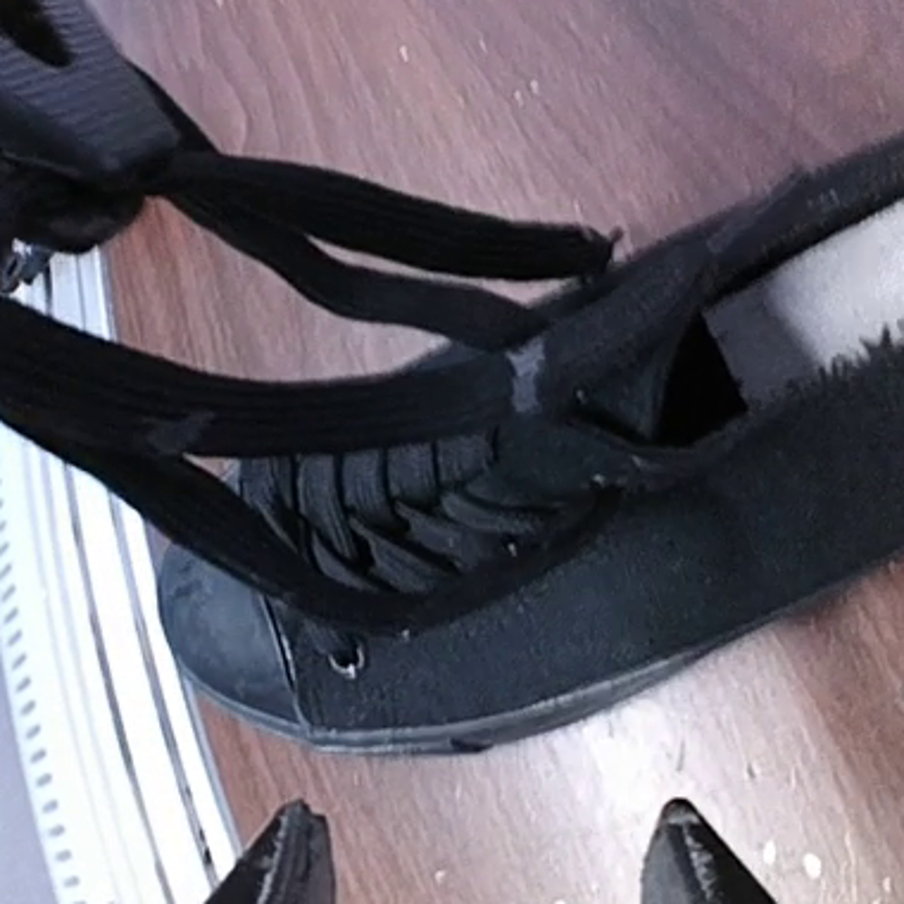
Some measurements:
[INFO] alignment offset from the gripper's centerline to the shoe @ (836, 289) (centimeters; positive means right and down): [6.9, -5.0]
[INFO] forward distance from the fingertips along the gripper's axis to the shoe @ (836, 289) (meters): 0.079
